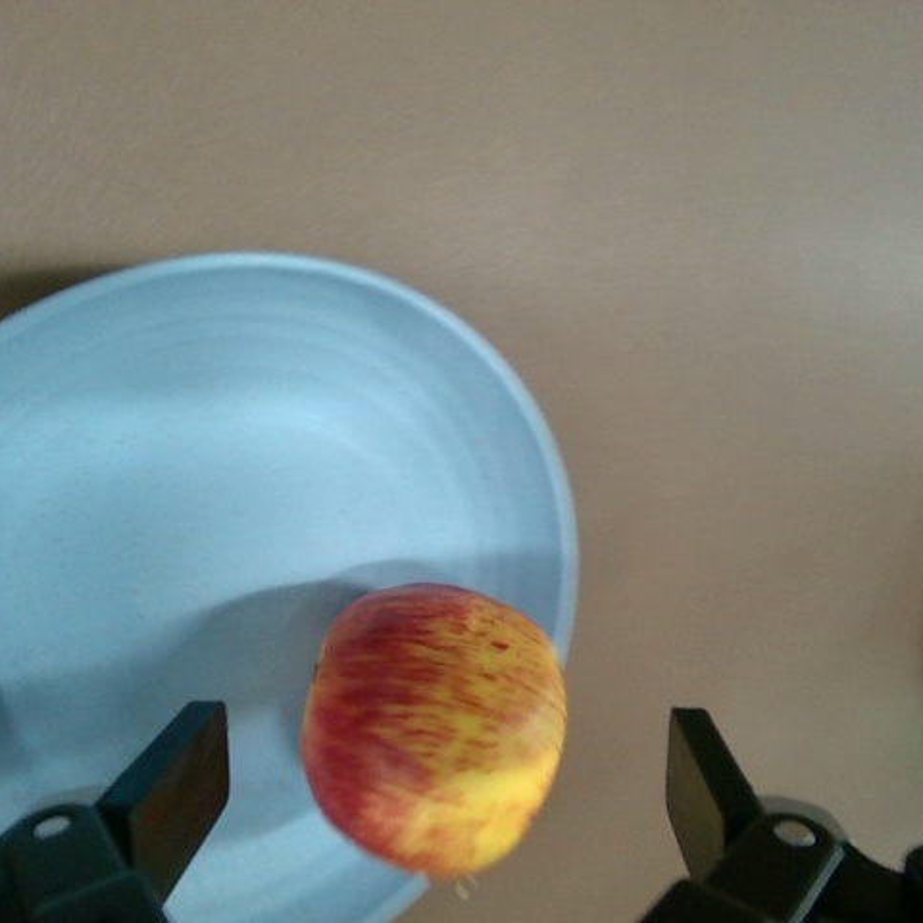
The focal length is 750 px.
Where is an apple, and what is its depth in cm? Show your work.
Location: (433, 727)
Edges: (388, 863), (478, 593)
Size in the image = sqrt((478 - 388)**2 + (863 - 593)**2) = 285 px
Real size ~ 6.8 cm
Depth = focal length * real size / size in the image = 750 * 6.8 / 285 = 17.9 cm
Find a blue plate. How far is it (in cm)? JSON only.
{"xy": [164, 520], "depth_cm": 19.0}
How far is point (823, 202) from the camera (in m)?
0.34
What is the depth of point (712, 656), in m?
0.36
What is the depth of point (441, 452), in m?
0.23
